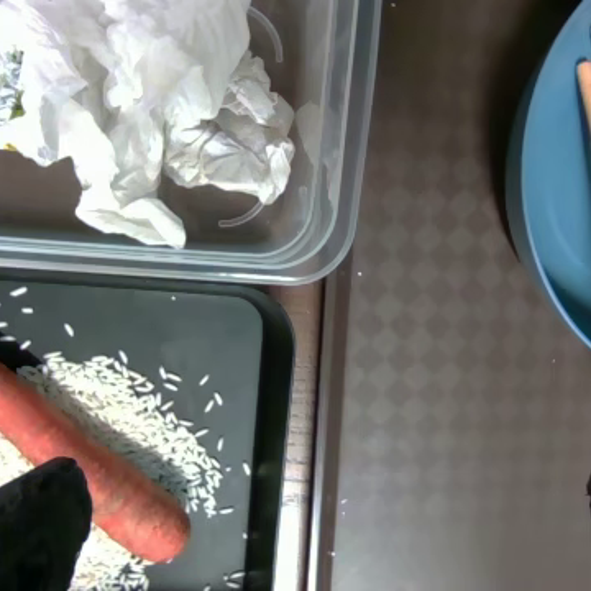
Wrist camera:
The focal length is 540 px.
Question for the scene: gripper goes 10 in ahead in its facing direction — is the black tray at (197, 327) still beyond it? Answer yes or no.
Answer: no
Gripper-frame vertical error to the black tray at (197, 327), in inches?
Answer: You'd move 2.0 in down.
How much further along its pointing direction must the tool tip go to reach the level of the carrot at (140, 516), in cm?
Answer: About 9.0 cm along the axis.
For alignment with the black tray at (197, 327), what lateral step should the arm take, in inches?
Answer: That's 2.5 in left.
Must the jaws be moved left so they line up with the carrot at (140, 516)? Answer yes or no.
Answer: yes
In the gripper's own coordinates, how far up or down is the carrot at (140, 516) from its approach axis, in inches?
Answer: The gripper should go 4.4 in down.
